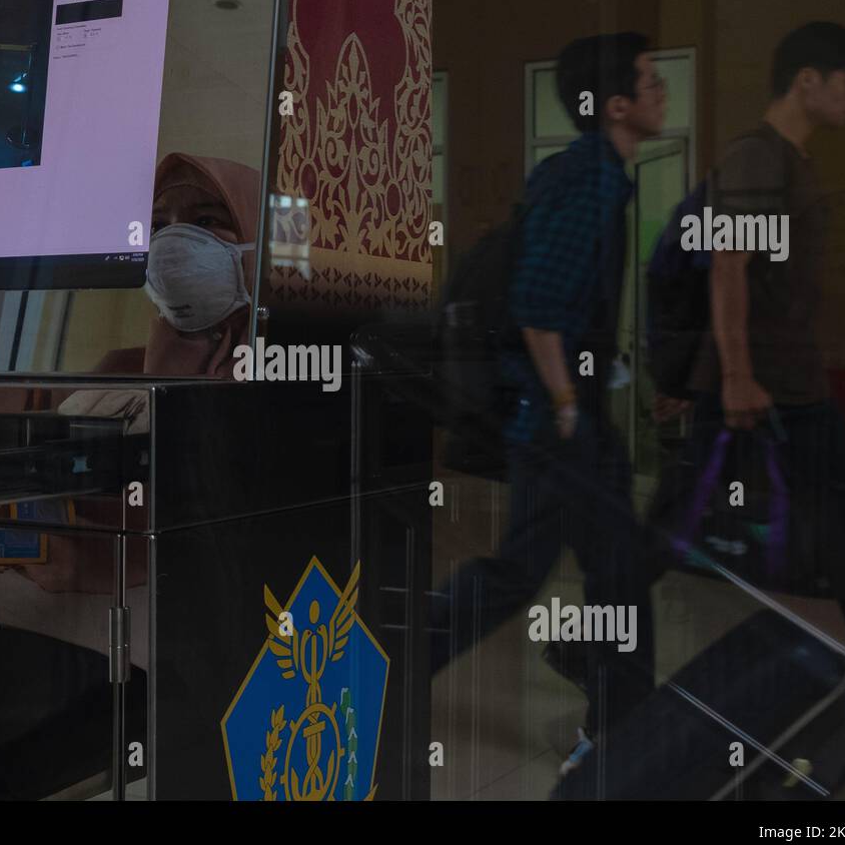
The 3D distance between the plaid shirt at (569, 262) and the white n95 face mask at (195, 277) comes to 1.13 m.
From the camera's viewpoint, the closer of the white n95 face mask at (195, 277) and point (623, 743) is the white n95 face mask at (195, 277).
Along the camera's viewing axis, the backpack at (478, 348) is 2.95 m out.
From where the picture was taken, the plaid shirt is about 3.01 m away.
Between point (651, 40) and point (195, 282), the one more in the foreground is point (195, 282).
The distance between the camera and point (559, 397) comes out to 3.03 m.
The distance separating point (195, 282) and the backpack at (478, 348) is roughly 0.98 m.
